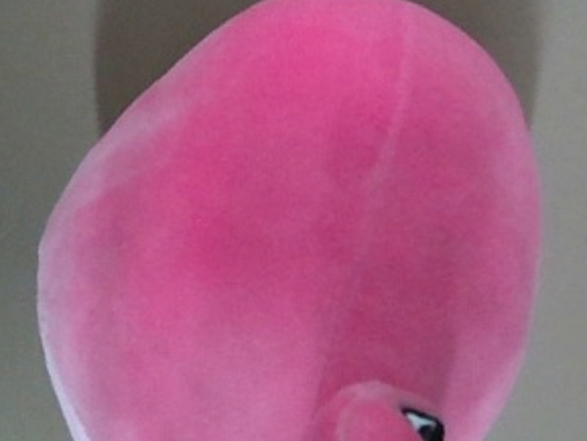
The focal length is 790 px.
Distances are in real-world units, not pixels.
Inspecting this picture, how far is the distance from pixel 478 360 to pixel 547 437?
18.0 cm

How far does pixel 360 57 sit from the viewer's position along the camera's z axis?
18.1cm

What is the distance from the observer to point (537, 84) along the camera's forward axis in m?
0.248

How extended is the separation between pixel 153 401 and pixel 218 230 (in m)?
0.040

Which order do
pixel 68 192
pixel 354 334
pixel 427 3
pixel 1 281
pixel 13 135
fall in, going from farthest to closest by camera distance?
pixel 1 281
pixel 13 135
pixel 427 3
pixel 68 192
pixel 354 334

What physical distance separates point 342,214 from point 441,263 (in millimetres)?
23

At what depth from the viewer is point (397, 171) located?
170 mm

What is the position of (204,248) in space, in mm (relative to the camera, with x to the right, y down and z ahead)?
(-19, 6, 174)

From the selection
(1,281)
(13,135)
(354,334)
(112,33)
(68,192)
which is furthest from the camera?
(1,281)

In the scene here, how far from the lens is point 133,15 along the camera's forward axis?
26.0 centimetres

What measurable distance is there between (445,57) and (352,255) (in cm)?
5.8

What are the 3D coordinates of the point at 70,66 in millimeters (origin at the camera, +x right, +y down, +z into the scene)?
(-74, -52, 272)

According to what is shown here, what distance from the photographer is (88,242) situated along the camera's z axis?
0.629ft

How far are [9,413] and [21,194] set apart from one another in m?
0.117

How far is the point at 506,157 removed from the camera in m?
0.188

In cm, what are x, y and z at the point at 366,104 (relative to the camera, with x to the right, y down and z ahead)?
(1.7, -2.6, 17.5)

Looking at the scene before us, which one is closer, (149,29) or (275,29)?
(275,29)

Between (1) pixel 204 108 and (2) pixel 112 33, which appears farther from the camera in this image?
(2) pixel 112 33

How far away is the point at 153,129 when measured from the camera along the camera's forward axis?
0.192 meters

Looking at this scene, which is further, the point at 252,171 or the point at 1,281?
the point at 1,281

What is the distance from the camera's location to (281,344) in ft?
0.537

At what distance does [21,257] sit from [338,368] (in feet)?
0.642

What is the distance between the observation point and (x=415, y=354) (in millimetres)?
160
